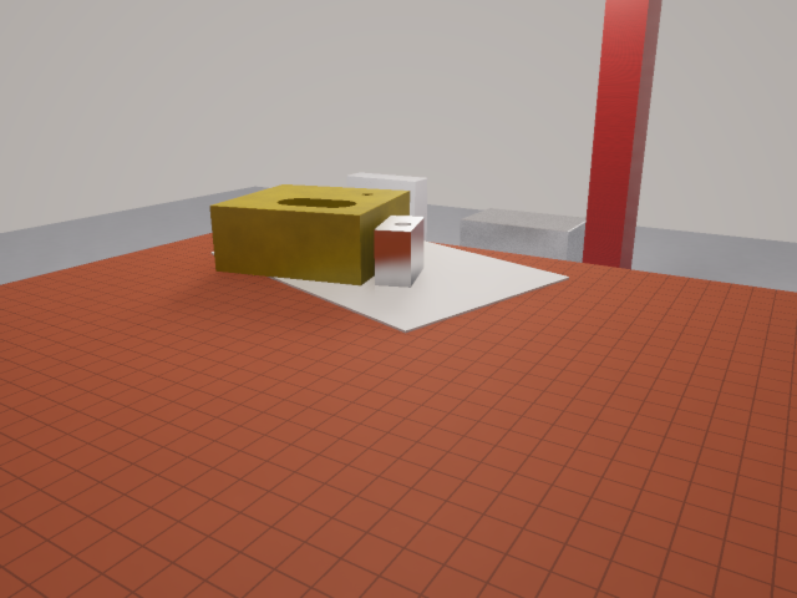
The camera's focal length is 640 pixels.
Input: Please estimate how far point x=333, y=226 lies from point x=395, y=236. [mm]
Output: roughly 70 mm
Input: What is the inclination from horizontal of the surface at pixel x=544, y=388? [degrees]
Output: roughly 0 deg
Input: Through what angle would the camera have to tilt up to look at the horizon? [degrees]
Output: roughly 18 deg
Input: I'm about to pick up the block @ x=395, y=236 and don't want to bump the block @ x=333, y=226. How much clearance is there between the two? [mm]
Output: roughly 5 mm
